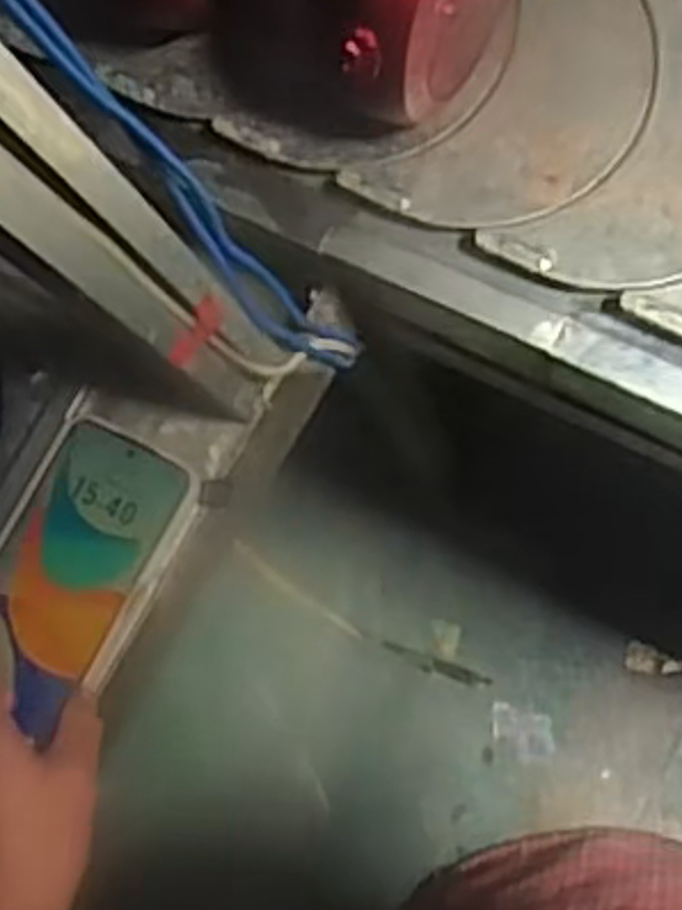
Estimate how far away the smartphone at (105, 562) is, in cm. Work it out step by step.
Opposite edges: (159, 452), (16, 723)
Physical size across the line of sight ≈ 15.5 cm
Size in the image = sqrt((159 - 16)^2 + (723 - 452)^2) = 306 px
Focal length ≈ 1270 px
Distance from the camera = focal length * physical size / size in the image = 1270 * 15.5 / 306 = 64.3 cm
